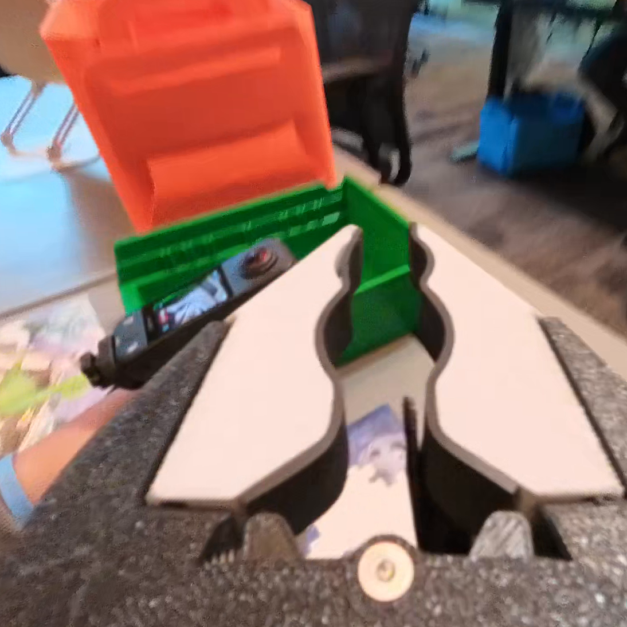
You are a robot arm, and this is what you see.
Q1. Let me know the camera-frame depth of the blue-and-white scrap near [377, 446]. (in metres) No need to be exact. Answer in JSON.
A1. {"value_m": 0.4}

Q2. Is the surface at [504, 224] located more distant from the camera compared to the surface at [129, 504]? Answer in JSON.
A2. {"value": true}

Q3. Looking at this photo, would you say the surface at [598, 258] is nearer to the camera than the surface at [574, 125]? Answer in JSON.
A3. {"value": true}

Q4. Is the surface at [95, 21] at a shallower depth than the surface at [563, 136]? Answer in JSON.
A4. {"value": true}

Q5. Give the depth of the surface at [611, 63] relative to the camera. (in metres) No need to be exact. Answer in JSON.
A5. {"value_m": 1.8}

